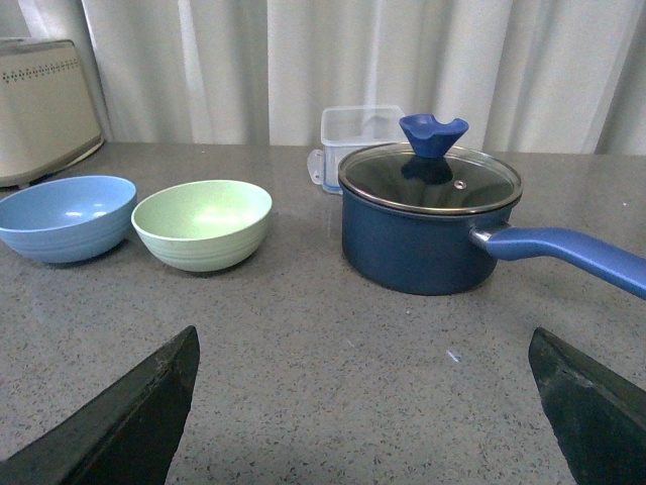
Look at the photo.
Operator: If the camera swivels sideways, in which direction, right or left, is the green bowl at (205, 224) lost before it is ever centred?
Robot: Right.
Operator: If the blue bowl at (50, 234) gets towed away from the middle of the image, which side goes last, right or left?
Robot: Right.
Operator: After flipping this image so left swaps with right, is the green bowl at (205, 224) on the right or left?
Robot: Right.
